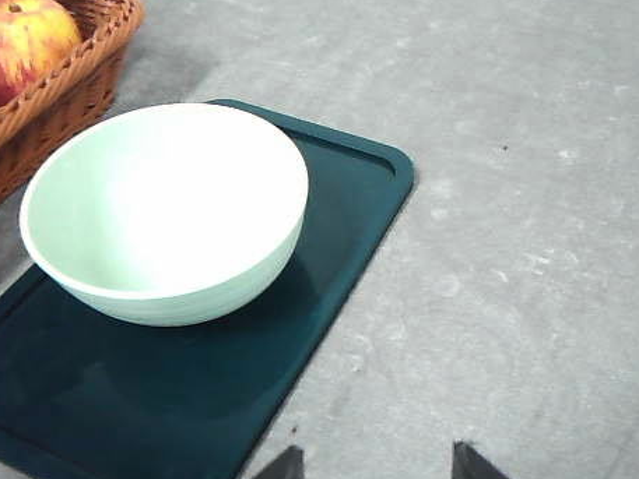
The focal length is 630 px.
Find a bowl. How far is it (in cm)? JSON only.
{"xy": [162, 217], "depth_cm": 35.1}
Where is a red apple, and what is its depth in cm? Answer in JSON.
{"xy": [17, 32], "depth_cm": 36.5}
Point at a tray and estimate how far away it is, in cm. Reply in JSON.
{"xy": [137, 421], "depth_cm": 29.7}
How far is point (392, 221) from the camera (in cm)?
37.8
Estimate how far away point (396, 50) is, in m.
0.483
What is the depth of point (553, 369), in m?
0.319
